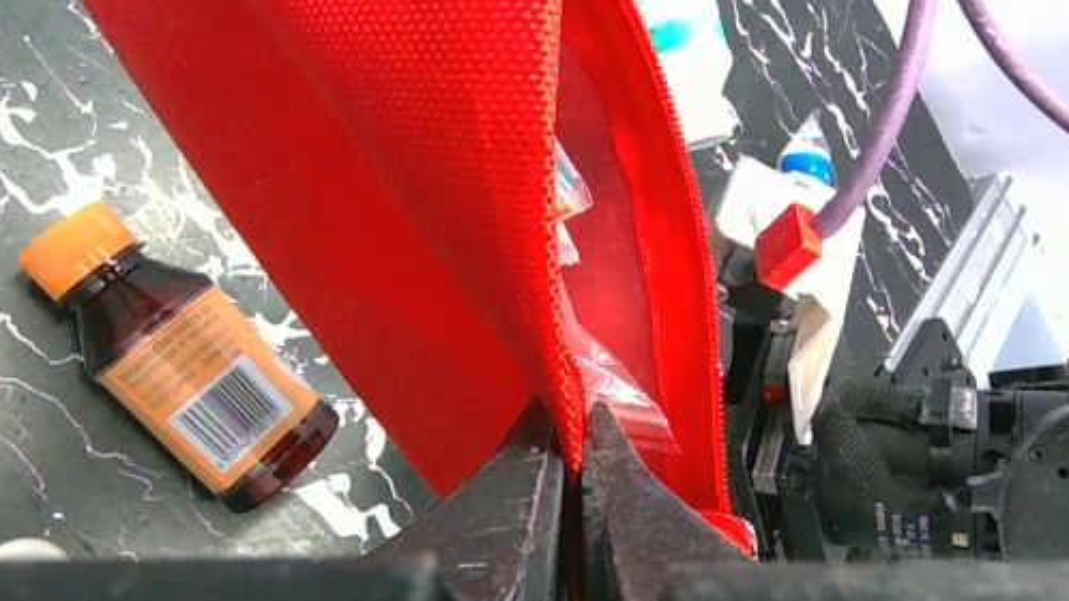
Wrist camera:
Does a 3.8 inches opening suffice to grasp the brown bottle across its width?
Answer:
yes
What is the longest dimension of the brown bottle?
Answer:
3.8 inches
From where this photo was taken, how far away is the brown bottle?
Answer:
9.3 inches
